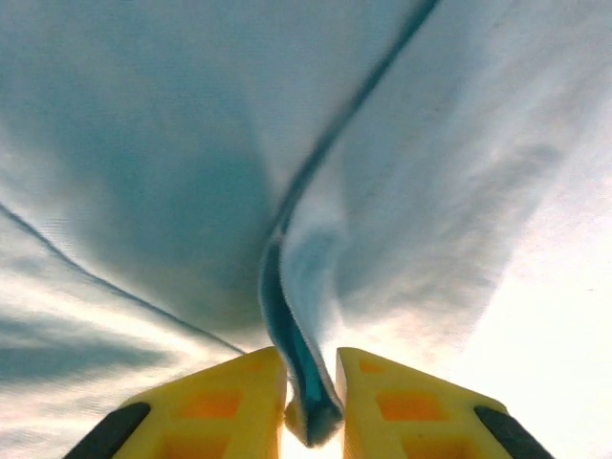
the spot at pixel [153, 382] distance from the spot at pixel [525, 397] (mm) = 188
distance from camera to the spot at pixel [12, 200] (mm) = 67
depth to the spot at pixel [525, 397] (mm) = 194
